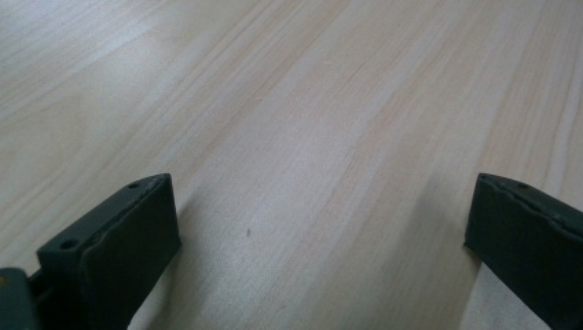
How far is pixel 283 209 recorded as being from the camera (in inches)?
4.02

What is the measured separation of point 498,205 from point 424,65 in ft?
0.267

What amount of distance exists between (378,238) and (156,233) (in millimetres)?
67

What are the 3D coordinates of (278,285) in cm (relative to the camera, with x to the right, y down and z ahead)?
(-0.4, 3.7, 9.1)

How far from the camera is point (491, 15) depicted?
0.148 metres

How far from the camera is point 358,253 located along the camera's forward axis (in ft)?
0.313

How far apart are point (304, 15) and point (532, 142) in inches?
4.46

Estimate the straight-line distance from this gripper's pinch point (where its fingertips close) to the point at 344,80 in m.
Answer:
0.048

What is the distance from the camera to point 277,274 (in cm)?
9.2

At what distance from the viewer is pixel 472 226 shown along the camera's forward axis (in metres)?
0.089

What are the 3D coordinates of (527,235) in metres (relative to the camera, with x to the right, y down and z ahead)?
(0.051, 0.015, 0.064)

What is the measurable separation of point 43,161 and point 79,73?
4.4 cm

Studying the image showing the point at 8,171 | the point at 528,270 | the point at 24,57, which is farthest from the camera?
the point at 24,57

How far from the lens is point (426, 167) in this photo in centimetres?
10.9

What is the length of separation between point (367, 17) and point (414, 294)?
126 mm

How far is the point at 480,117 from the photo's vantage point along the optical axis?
0.391 feet

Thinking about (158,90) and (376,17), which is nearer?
(158,90)

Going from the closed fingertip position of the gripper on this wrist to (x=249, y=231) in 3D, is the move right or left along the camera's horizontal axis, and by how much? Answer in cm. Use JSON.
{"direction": "left", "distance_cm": 2.4}

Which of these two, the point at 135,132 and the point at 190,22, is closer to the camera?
the point at 135,132

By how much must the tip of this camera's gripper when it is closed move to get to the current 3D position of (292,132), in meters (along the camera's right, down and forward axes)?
(-0.009, -0.020, 0.003)

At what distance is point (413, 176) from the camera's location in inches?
4.24

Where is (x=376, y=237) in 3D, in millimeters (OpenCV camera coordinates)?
(28, 24, 98)

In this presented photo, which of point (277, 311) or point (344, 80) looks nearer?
point (277, 311)

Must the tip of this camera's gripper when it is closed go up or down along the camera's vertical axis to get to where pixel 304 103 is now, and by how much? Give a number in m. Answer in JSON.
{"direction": "up", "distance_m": 0.033}

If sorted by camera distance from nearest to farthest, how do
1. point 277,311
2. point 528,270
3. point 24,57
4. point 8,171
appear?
point 528,270 < point 277,311 < point 8,171 < point 24,57

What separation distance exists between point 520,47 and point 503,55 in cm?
1.1

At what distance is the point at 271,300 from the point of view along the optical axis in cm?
8.9
